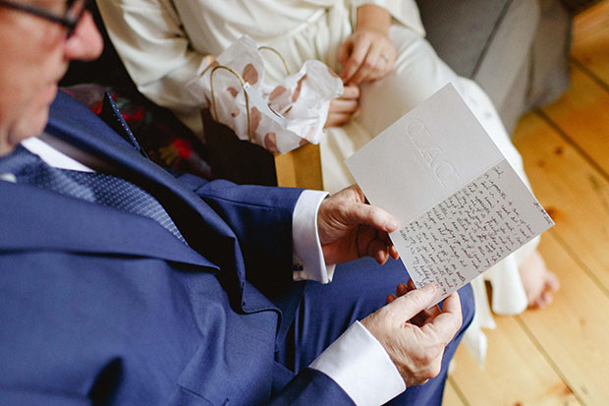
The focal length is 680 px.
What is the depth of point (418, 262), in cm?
76.4
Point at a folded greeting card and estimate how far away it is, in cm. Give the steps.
Location: (447, 193)
Endpoints: (398, 120), (494, 263)
Size in the image = √((494 − 398)² + (263 − 120)²) = 172 px
Physical size ≈ 19.4 cm
Depth = focal length × physical size / size in the image = 680 × 19.4 / 172 = 76.7 cm
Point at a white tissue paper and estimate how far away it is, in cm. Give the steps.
Location: (269, 103)
Endpoints: (191, 82), (326, 115)
Size in the image = √((326 − 191)² + (115 − 82)²) = 139 px
Physical size ≈ 20.5 cm
Depth = focal length × physical size / size in the image = 680 × 20.5 / 139 = 100.3 cm
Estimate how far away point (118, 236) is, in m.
0.661
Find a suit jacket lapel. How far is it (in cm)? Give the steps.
Location: (150, 181)
Endpoints: (54, 102), (243, 269)
Size in the image = √((243 − 54)² + (269 − 102)²) = 252 px
Physical size ≈ 28.4 cm
Depth = focal length × physical size / size in the image = 680 × 28.4 / 252 = 76.6 cm
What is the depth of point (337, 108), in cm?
108.9
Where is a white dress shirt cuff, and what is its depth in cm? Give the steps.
Location: (308, 239)
Endpoints: (305, 190), (311, 279)
Size in the image = √((311 − 305)² + (279 − 190)²) = 89 px
Physical size ≈ 11.2 cm
Depth = focal length × physical size / size in the image = 680 × 11.2 / 89 = 85.6 cm
